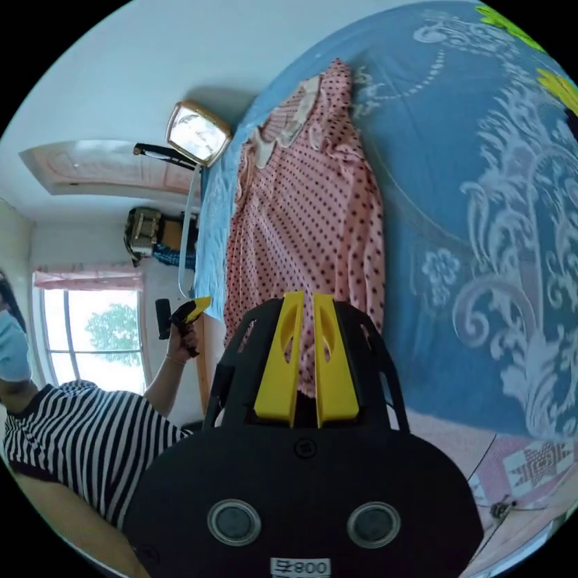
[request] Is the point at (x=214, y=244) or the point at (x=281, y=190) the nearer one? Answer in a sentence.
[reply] For the point at (x=214, y=244) versus the point at (x=281, y=190), closer to the camera is the point at (x=281, y=190).
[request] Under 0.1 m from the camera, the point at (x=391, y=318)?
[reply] no
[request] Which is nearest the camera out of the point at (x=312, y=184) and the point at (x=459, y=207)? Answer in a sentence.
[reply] Between the point at (x=312, y=184) and the point at (x=459, y=207), the one that comes first in depth is the point at (x=459, y=207).
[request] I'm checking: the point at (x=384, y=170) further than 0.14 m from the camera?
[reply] yes
